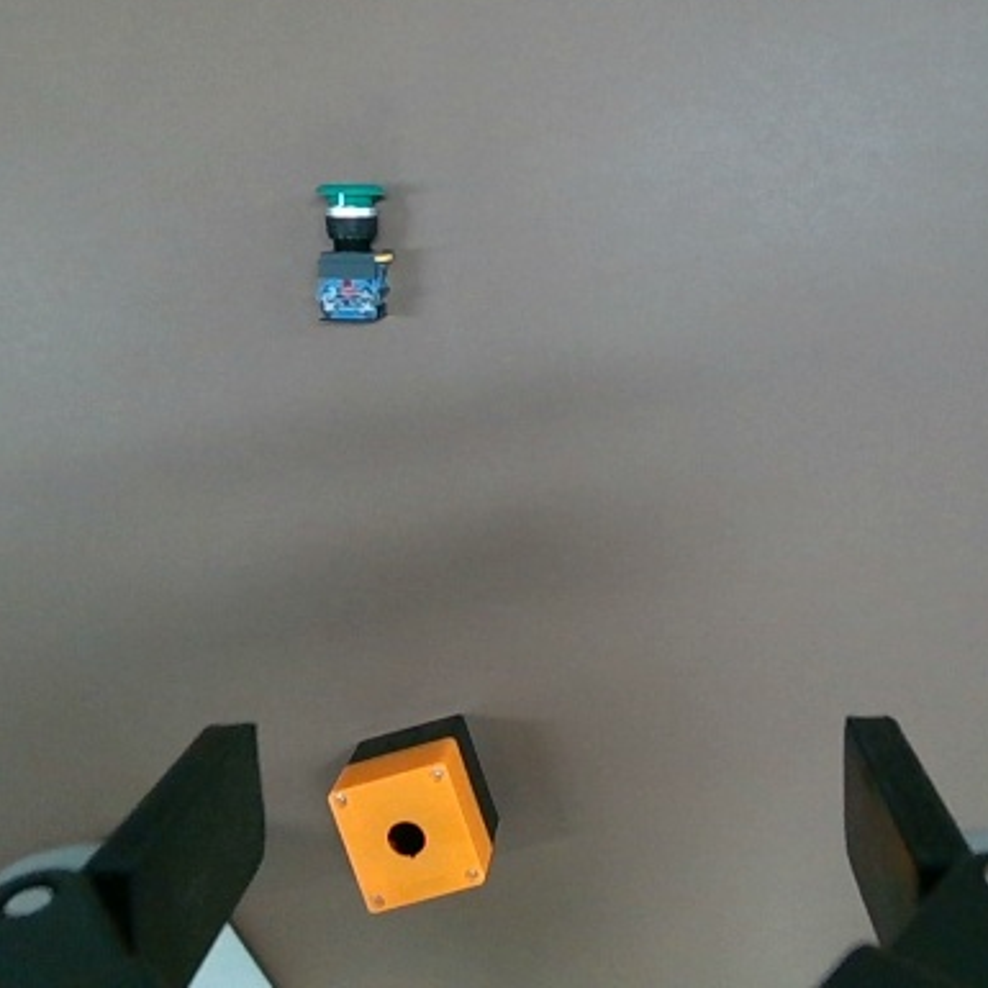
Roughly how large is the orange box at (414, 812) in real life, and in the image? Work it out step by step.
True span ≈ 9.8 cm
Endpoints: (389, 736), (441, 894)
Apparent span = √((441 - 389)² + (894 - 736)²) = 166 px
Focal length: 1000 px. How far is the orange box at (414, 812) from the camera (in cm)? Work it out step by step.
Distance = focal length × true span / apparent span = 1000 × 9.8 / 166 = 59.0 cm
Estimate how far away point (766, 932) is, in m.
0.648
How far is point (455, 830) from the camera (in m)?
0.574
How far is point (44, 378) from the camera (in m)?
0.608
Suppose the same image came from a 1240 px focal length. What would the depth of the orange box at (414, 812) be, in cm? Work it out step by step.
Distance = focal length × true span / apparent span = 1240 × 9.8 / 166 = 73.2 cm
